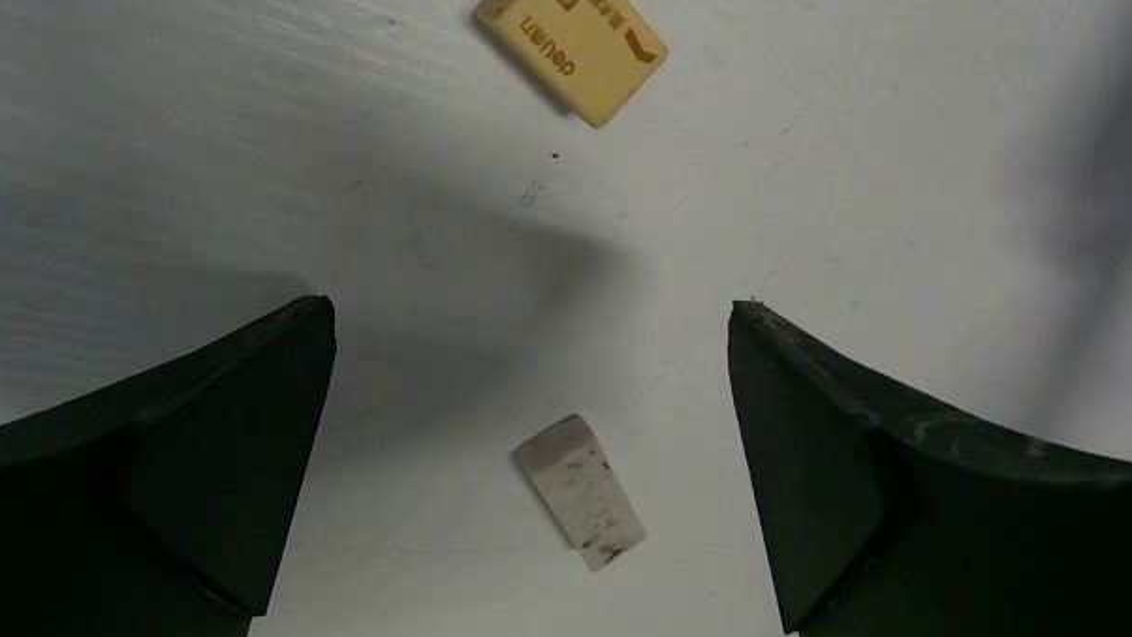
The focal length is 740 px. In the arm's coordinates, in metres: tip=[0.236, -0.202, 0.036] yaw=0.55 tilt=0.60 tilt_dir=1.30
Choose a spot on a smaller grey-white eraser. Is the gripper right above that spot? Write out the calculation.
Smaller grey-white eraser: pixel (565, 465)
Where the gripper would land: (483, 260)
Gap right in the picture ≈ 0.016 m
Gap up in the picture ≈ -0.062 m
Picture right, in the arm's axes = (cos(yaw), sin(yaw)) = (cos(0.55), sin(0.55)) = (0.853, 0.523)
Picture up, in the arm's axes = (-sin(yaw), cos(yaw)) = (-0.523, 0.853)
Move = gap right × picture right + gap up × picture up = 0.016 × (0.853, 0.523) + (-0.062) × (-0.523, 0.853) = (0.046, -0.045) m
Goal = tip + move = (0.236, -0.202) + (0.046, -0.045) = (0.282, -0.247) m
Length of the move = √(0.046² + (-0.045)²) = 0.064 m
Lined up (within 0.02 m)? 0.064 ≥ 0.02, so no
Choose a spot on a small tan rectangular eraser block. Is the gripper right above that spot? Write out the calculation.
Small tan rectangular eraser block: pixel (557, 10)
Where the gripper would land: (483, 260)
Gap right in the picture ≈ 0.013 m
Gap up in the picture ≈ 0.057 m
Picture right, in the arm's axes = (cos(yaw), sin(yaw)) = (cos(0.55), sin(0.55)) = (0.853, 0.523)
Picture up, in the arm's axes = (-sin(yaw), cos(yaw)) = (-0.523, 0.853)
Move = gap right × picture right + gap up × picture up = 0.013 × (0.853, 0.523) + 0.057 × (-0.523, 0.853) = (-0.019, 0.055) m
Goal = tip + move = (0.236, -0.202) + (-0.019, 0.055) = (0.217, -0.147) m
Length of the move = √((-0.019)² + 0.055²) = 0.058 m
Lined up (within 0.02 m)? 0.058 ≥ 0.02, so no
